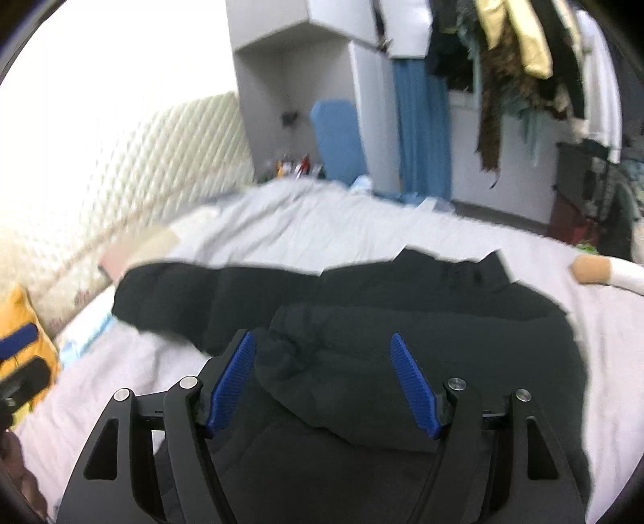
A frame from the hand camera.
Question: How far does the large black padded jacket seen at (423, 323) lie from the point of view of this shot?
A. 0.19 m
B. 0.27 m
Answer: B.

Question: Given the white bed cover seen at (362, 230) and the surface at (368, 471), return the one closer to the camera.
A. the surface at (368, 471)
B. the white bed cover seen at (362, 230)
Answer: A.

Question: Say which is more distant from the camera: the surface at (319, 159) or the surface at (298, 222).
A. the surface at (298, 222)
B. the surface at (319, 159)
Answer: B.

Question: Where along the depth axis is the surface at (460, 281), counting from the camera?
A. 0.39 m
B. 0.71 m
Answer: A.

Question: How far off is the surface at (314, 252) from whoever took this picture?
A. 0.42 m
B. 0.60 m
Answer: B.

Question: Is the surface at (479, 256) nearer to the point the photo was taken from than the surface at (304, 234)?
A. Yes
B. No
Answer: A.

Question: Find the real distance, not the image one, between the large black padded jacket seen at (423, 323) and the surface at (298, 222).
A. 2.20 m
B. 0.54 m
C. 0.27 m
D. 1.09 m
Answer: B.

